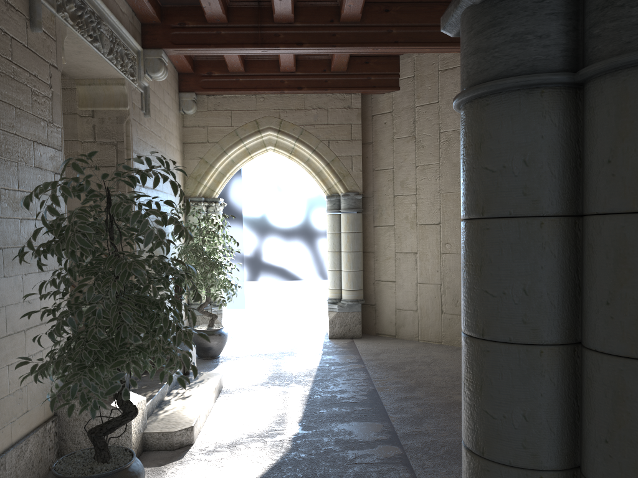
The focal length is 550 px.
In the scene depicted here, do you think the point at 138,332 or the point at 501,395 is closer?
the point at 501,395

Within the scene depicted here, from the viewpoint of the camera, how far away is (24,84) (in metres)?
2.77

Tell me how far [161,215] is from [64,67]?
259cm

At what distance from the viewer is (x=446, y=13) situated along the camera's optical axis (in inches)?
46.0

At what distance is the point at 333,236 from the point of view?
679cm

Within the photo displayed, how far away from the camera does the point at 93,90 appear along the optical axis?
4421 millimetres

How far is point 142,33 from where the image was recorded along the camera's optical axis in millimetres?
4871

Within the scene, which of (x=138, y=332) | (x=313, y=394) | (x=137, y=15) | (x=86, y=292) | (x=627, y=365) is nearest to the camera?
(x=627, y=365)

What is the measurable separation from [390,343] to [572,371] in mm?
5422

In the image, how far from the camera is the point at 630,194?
0.87m

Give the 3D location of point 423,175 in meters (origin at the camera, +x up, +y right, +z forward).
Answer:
(1.01, 1.19, 6.29)

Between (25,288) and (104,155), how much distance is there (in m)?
2.05

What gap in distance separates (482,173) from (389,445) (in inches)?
101

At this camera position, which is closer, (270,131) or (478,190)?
(478,190)

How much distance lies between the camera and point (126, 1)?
4.45m

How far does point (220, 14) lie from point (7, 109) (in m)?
2.59

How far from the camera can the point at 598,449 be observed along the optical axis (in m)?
0.94

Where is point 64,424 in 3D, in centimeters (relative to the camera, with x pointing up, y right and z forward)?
(-88, -140, 303)

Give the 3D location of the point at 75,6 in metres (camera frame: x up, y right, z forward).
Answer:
(1.57, -1.49, 3.36)

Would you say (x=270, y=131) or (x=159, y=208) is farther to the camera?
(x=270, y=131)

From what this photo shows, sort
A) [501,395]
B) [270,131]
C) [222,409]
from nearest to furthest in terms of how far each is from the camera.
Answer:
[501,395] < [222,409] < [270,131]

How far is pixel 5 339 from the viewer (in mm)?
2551

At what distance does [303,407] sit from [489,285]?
3.19 metres
